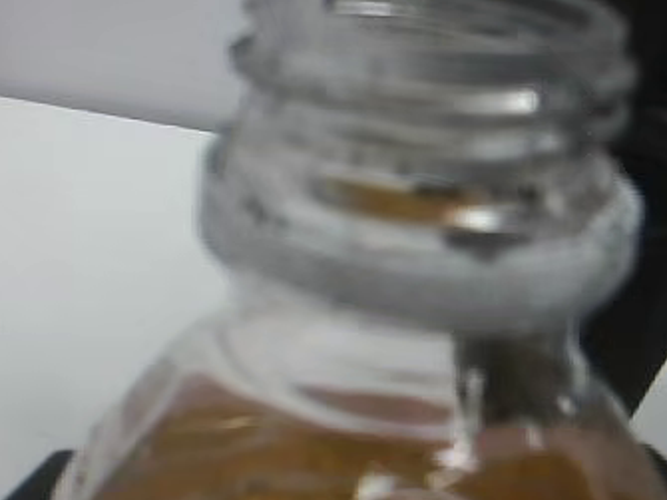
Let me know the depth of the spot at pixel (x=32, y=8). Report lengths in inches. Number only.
25.1

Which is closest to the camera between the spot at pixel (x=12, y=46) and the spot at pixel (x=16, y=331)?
spot at pixel (x=16, y=331)

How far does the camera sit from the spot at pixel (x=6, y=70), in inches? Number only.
26.1

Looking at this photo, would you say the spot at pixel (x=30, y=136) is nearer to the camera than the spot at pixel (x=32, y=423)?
no

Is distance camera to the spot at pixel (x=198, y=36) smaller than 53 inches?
yes

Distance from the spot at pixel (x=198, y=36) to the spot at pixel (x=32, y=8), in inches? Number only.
4.6

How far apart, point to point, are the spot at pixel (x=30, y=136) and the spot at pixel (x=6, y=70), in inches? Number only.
4.4

